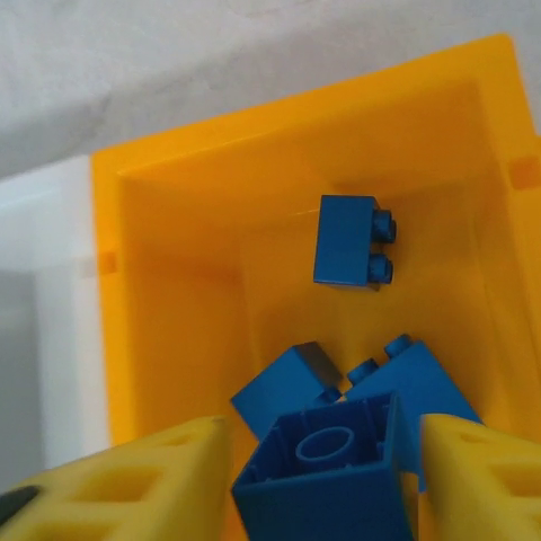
[request] The orange-yellow bin at 525,259 doesn't move, so does the white bin at 24,293 have to travel farther from the camera or closer to the camera to get to it?
[1] farther
[2] closer
[reply] 2
[request] Is the white bin at 24,293 placed to the right of the hand?
[1] No
[2] Yes
[reply] 1
[request] Tell me if the gripper is on the right or left side of the orange-yellow bin at 525,259 as shown in the photo.
[1] right
[2] left
[reply] 2
